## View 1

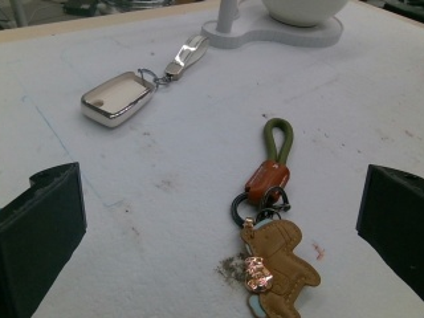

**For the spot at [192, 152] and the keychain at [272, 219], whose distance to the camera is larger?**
The spot at [192, 152]

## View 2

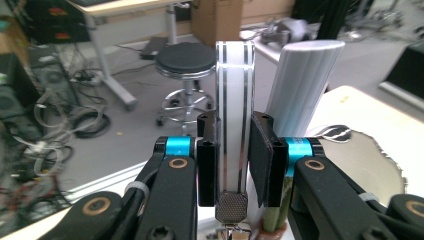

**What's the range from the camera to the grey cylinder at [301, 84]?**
8.0 cm

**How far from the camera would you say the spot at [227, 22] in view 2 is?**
202.5 cm

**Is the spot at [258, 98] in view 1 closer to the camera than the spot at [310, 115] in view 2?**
No

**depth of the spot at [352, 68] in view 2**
199.8 cm

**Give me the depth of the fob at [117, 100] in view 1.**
23.5 cm

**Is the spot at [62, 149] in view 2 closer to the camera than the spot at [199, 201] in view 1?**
No

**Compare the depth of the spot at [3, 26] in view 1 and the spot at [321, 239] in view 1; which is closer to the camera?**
The spot at [321, 239] in view 1

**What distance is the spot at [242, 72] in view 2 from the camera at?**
8.2 cm

